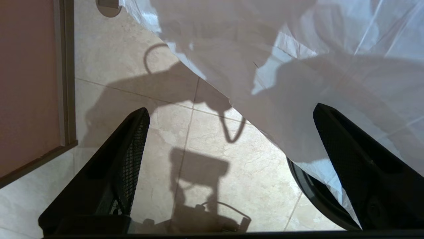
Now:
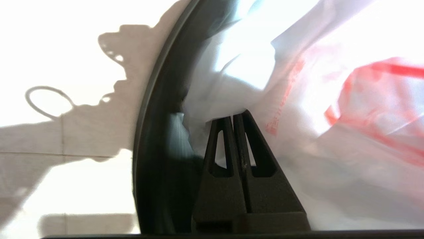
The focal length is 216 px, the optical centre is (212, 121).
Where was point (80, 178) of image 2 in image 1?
[204, 133]
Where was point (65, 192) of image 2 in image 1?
[192, 140]
